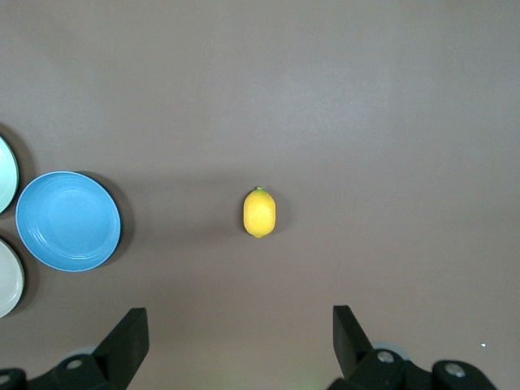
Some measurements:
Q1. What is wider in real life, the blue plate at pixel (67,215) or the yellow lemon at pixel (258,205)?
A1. the blue plate

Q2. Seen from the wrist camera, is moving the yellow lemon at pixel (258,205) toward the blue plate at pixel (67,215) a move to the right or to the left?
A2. left

